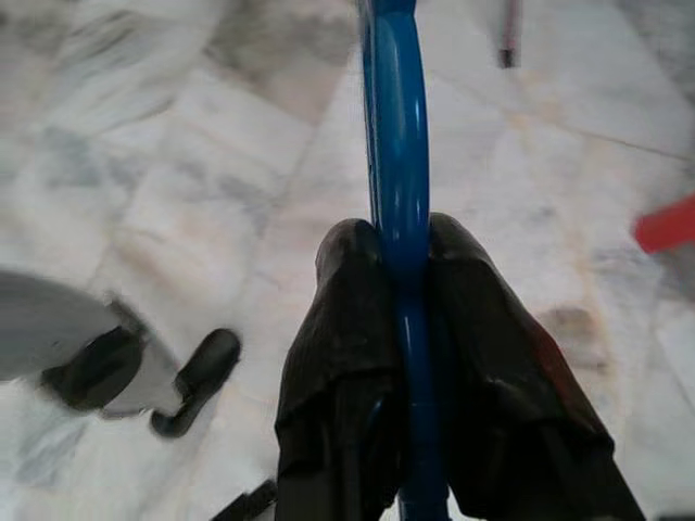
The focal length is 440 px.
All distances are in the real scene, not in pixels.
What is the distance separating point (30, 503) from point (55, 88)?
0.792 m

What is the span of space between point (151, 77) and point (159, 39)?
9.7 centimetres

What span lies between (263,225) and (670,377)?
686mm

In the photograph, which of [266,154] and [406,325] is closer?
[406,325]

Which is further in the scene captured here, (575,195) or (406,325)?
(575,195)

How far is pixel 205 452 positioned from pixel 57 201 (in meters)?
0.566

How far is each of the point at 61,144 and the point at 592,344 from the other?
3.436 ft

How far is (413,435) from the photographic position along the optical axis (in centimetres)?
6.6

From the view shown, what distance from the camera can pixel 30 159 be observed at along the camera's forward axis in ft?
2.936

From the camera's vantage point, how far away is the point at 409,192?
72 mm

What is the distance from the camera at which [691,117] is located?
80.9 centimetres

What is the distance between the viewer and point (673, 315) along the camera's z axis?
682 mm

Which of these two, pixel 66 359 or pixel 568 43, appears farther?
pixel 568 43

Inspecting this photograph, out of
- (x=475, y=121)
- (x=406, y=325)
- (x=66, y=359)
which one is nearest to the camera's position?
(x=406, y=325)

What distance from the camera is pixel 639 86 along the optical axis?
828 mm

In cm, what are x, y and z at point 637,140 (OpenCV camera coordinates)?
(53.3, -20.6, 79.9)

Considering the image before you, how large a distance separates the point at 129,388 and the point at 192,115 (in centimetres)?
62.6

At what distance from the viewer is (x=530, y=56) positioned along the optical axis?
84.9cm

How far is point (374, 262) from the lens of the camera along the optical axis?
2.83 inches

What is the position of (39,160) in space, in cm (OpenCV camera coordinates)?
(-61.7, -18.9, 89.2)

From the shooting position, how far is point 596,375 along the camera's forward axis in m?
0.668

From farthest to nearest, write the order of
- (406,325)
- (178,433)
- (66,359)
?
(178,433) > (66,359) > (406,325)

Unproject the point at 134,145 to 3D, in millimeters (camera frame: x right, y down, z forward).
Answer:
(-417, -213, 872)
